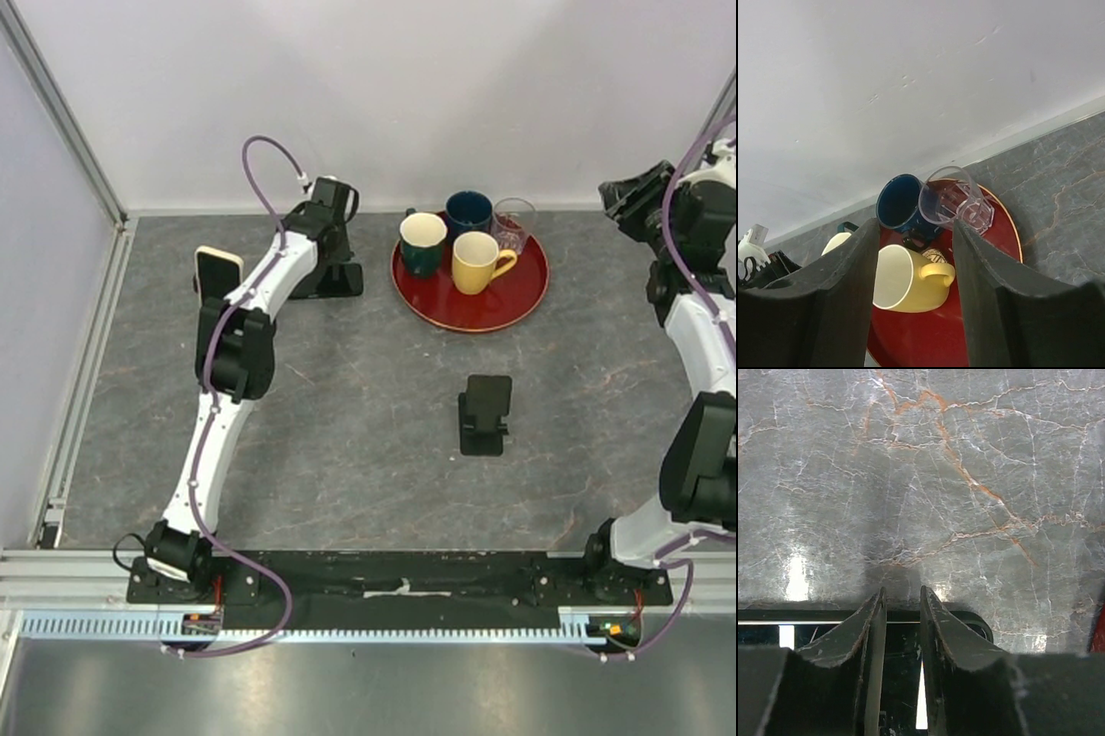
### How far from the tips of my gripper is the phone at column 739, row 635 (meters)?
0.080 m

